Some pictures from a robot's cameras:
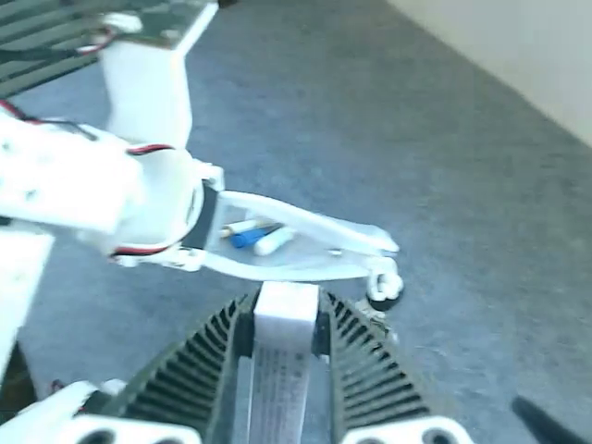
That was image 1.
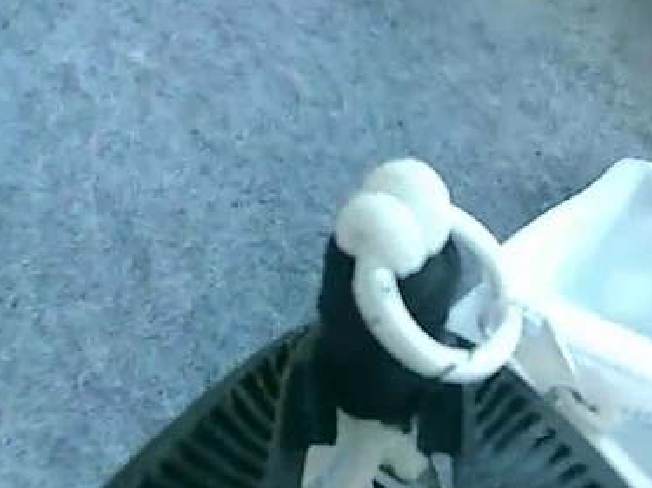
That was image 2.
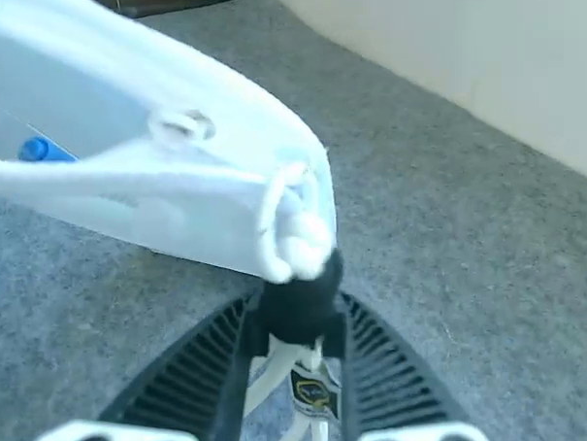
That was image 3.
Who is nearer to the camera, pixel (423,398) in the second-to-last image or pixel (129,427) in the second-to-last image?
Pixel (423,398) in the second-to-last image
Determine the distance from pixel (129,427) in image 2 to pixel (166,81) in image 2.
Roughly 0.135 m
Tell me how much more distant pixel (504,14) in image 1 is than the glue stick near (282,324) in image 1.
Roughly 0.382 m
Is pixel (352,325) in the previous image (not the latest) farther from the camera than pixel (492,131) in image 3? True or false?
False
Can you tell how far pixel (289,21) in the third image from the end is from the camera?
Roughly 0.620 m
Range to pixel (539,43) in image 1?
Roughly 0.478 m
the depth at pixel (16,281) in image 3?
Roughly 0.270 m
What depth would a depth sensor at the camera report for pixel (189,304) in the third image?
Roughly 0.265 m
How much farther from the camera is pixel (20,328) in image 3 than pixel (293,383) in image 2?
0.137 m
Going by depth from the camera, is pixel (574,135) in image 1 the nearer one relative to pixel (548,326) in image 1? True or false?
False
